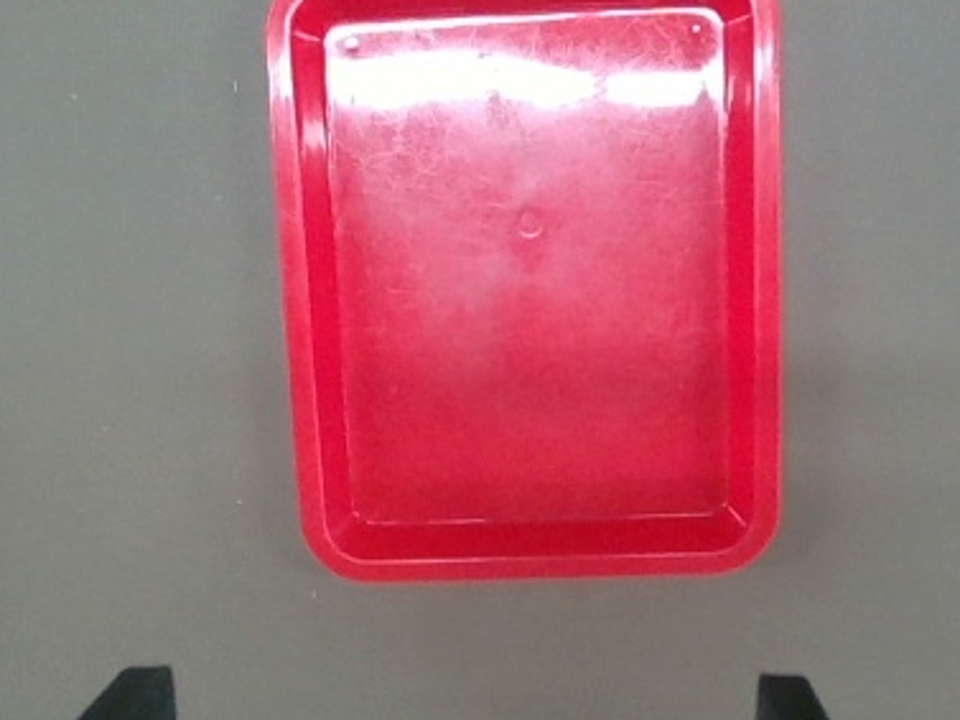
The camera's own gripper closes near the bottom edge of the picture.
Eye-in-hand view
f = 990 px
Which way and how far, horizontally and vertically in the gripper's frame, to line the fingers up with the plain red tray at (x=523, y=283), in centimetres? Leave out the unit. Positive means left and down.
-0.5, -4.4
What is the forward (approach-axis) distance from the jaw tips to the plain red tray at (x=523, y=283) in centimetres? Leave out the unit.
39.7
